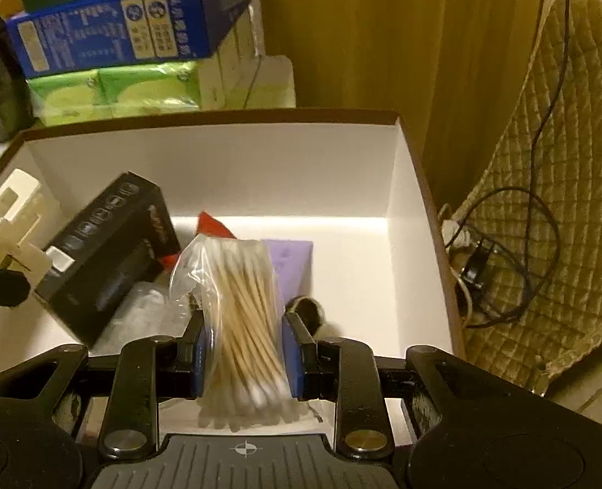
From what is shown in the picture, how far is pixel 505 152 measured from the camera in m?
0.658

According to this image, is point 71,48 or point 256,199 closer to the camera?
point 256,199

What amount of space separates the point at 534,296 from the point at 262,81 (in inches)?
21.12

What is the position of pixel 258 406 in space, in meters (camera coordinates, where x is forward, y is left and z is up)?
(0.118, 0.012, -0.050)

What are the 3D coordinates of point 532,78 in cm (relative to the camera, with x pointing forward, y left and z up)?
(55.2, -38.6, 25.9)

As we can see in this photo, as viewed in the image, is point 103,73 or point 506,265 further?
point 506,265

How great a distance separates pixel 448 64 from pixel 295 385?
2.324 ft

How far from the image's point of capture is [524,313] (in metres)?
0.608

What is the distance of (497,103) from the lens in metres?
0.719

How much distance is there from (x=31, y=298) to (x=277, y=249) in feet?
0.770

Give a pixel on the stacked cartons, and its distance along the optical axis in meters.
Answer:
(131, 26), 0.382 meters

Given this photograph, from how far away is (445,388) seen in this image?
74 mm

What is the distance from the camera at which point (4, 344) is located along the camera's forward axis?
0.941 ft

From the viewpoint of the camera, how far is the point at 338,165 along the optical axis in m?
0.337

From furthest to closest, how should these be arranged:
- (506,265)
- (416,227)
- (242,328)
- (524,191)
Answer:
(506,265)
(524,191)
(416,227)
(242,328)

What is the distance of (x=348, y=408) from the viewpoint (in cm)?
7.0

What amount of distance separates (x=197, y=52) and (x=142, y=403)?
0.424 meters

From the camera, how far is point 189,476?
5.0cm
